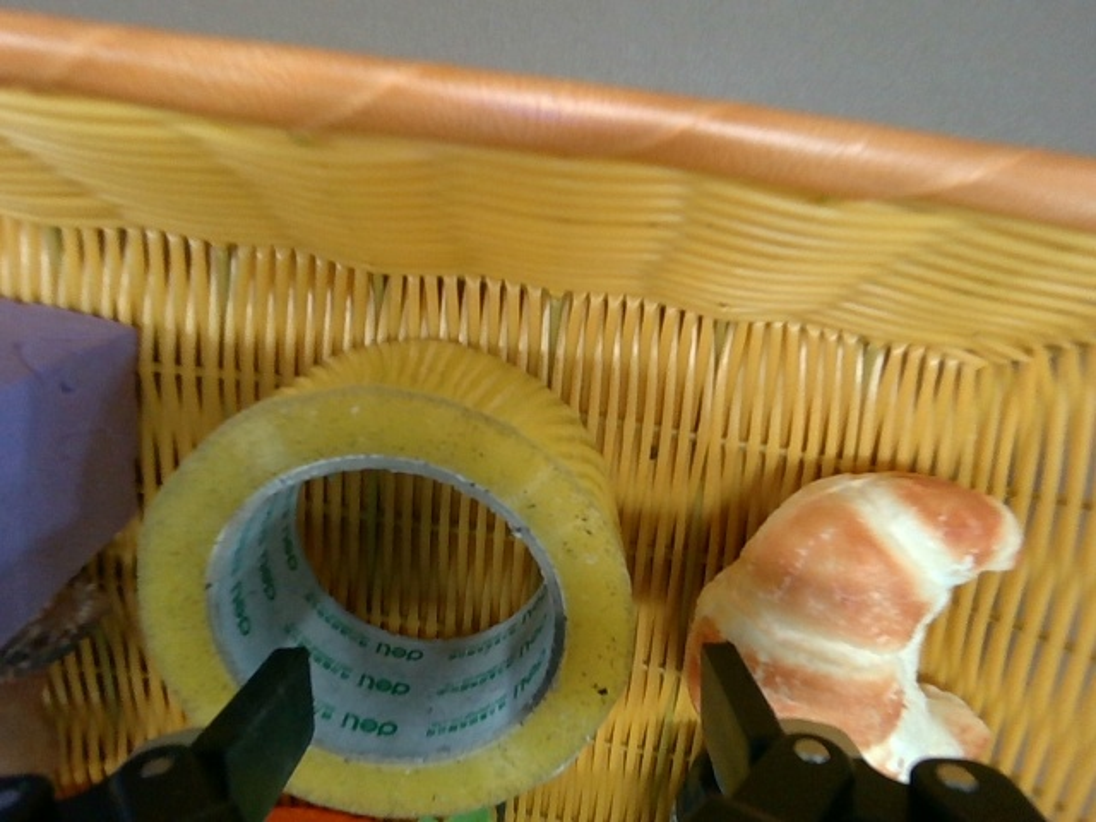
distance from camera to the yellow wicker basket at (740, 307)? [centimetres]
Approximately 16.2 cm

